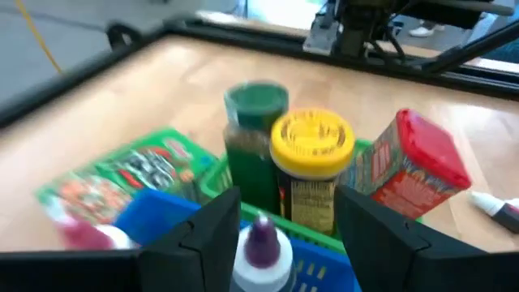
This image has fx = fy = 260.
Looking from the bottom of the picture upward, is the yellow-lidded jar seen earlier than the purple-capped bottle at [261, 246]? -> No.
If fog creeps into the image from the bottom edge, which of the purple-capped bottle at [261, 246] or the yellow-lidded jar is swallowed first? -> The purple-capped bottle.
